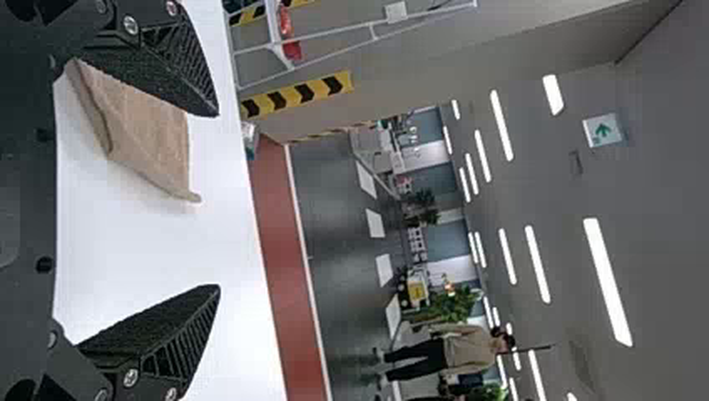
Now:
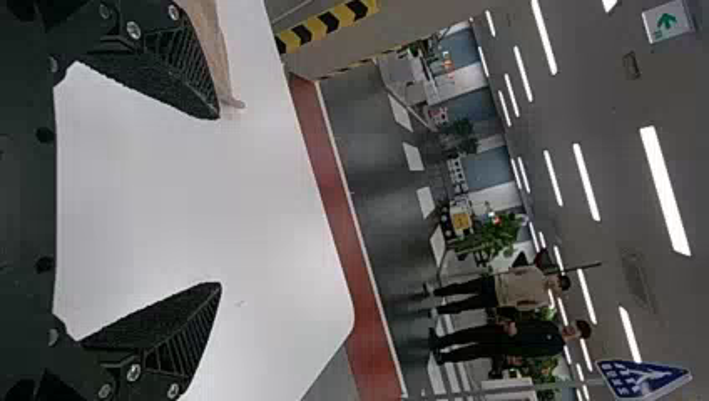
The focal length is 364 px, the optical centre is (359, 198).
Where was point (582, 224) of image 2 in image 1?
[534, 305]
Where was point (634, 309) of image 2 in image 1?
[582, 396]
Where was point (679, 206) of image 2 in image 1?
[620, 296]
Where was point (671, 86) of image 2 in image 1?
[609, 185]
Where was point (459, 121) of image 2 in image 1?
[421, 191]
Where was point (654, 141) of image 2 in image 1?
[597, 232]
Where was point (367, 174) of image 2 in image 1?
[326, 238]
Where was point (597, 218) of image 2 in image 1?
[547, 300]
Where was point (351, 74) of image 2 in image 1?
[322, 140]
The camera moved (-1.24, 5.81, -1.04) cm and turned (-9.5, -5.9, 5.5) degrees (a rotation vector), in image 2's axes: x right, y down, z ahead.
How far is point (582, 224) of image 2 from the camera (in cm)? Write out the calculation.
Same point in image 1: (534, 305)
Lens distortion: small
With the camera's turn undone = (534, 305) rotated by (9.5, 5.9, -5.5) degrees = (583, 227)
Parallax in y = 227 - 224 = 3 px, too small to triangulate
Depth by eye ≈ 654.0 cm
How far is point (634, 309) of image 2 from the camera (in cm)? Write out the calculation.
Same point in image 1: (582, 396)
Lens distortion: small
With the camera's turn undone = (582, 396) rotated by (9.5, 5.9, -5.5) degrees = (635, 311)
Parallax in y = 311 - 309 = 2 px, too small to triangulate
Depth by eye ≈ 510.1 cm
